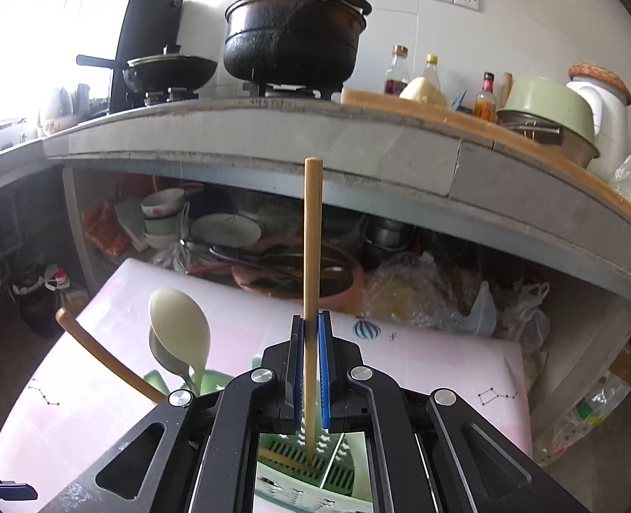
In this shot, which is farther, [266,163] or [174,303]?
[266,163]

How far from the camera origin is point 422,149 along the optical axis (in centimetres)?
21.4

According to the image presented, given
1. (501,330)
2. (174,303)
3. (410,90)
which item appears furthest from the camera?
(501,330)

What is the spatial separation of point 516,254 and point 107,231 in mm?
1030

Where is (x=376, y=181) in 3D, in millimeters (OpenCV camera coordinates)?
(58, -71, 242)

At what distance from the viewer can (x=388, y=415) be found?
2.44 inches

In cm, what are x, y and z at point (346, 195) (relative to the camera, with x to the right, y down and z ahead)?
(3.5, -7.0, 29.8)

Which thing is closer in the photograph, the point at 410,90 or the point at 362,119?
the point at 362,119

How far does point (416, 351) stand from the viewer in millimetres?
346

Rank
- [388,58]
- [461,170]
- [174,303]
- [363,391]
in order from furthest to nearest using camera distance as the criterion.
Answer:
[388,58], [461,170], [174,303], [363,391]

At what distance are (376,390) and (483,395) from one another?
0.32 meters

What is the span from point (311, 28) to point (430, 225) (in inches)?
14.39

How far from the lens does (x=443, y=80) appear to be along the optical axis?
0.57 meters

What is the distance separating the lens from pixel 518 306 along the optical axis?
406 millimetres

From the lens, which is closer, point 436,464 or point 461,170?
point 436,464

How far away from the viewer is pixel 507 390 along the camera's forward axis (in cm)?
26.8

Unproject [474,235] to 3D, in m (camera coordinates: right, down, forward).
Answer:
(0.181, -0.024, 0.266)

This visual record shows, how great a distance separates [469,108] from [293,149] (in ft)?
2.10

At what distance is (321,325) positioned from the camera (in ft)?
0.37

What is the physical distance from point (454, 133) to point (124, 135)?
1.538 feet

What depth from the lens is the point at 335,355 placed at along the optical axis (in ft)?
0.31

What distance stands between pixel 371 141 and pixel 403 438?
0.764 ft

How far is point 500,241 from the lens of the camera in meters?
0.25
